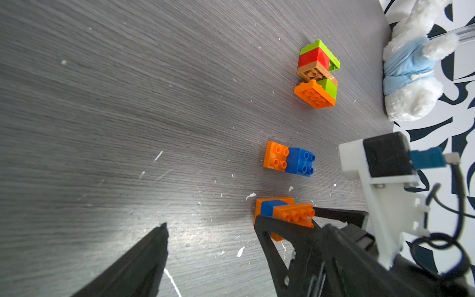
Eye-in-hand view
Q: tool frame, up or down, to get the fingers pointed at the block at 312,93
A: Shift up.
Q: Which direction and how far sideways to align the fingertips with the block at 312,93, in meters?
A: Roughly 0.102 meters right.
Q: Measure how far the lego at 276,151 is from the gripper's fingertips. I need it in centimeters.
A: About 12.6 centimeters.
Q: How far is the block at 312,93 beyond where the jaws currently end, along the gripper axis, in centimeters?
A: 18.2 centimeters more.
